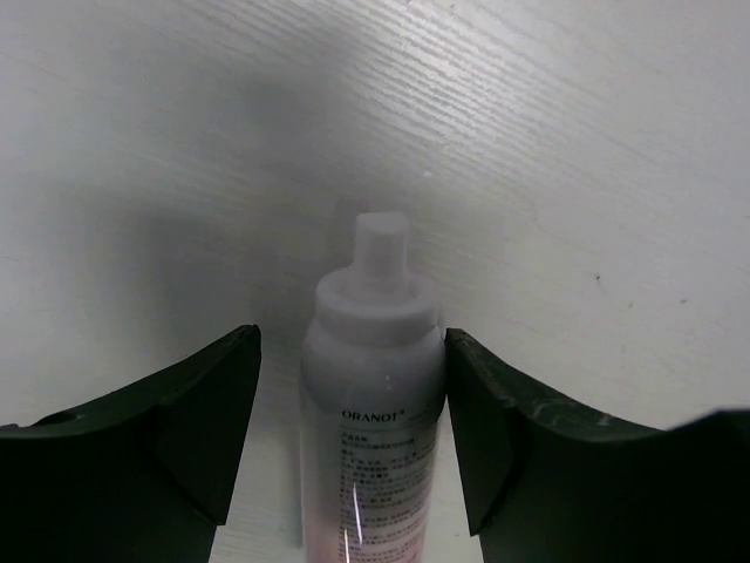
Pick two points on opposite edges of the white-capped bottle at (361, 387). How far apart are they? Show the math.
Real size ≈ 4.0 cm
Endpoints: (300, 387), (443, 387)
Apparent size = 443 - 300 = 143 px
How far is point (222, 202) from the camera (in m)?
0.14
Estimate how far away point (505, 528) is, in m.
0.08
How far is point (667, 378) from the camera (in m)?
0.18
